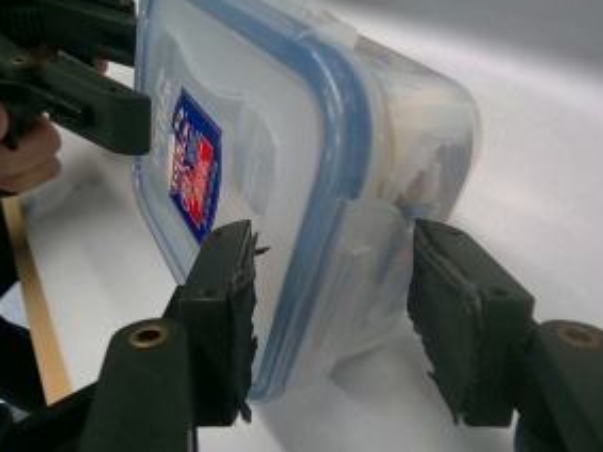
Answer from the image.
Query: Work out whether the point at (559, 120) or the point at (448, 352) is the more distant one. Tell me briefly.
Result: The point at (559, 120) is further away.
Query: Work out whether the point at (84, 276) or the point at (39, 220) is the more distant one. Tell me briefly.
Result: The point at (39, 220) is further away.
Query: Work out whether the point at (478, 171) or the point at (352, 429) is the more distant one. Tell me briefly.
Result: The point at (478, 171) is further away.
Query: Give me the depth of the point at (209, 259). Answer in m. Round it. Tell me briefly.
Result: I'd say 0.08 meters.
